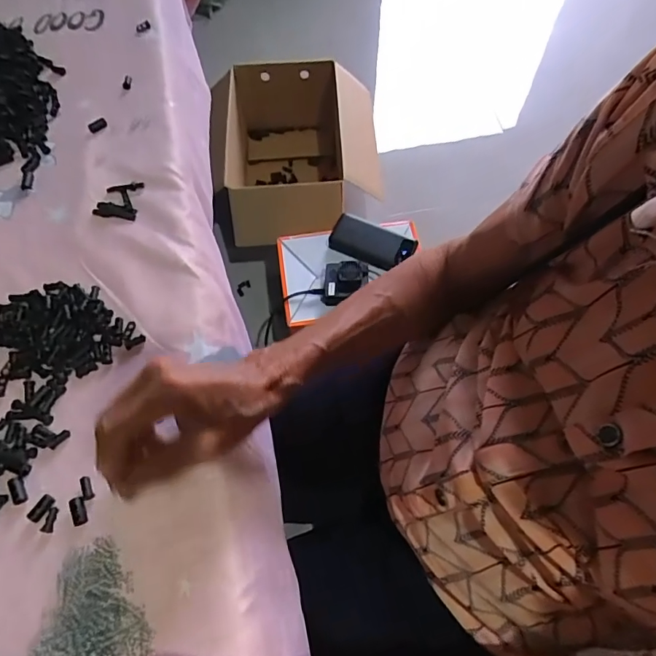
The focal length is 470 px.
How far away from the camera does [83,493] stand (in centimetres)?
34.5

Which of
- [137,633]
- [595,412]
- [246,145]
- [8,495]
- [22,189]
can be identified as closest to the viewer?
[595,412]

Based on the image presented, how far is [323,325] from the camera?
15.43 inches

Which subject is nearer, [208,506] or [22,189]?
[208,506]

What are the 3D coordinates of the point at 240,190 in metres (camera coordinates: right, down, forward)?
(-0.166, -0.259, 0.893)

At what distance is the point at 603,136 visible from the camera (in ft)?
0.85

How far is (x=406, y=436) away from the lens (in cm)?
41.6

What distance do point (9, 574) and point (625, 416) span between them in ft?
1.31

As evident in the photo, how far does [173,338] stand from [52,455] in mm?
124

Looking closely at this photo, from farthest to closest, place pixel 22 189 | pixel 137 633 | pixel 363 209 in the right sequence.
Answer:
pixel 363 209
pixel 22 189
pixel 137 633

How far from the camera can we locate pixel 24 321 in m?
0.39

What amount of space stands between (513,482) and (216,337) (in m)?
0.26

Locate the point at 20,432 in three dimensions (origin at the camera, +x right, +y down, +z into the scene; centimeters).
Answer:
(-23.6, 8.0, 36.2)

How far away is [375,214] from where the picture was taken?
3.738ft

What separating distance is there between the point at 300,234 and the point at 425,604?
0.67 meters

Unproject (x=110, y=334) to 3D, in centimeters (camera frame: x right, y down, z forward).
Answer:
(-18.1, 0.6, 39.4)

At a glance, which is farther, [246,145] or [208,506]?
[246,145]

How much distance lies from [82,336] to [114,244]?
93mm

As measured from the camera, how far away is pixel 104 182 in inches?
18.26

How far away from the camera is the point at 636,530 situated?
0.846 ft

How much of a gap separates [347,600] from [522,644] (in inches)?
7.02

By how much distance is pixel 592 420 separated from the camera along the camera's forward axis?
0.851 ft

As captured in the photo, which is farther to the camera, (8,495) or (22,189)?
(22,189)
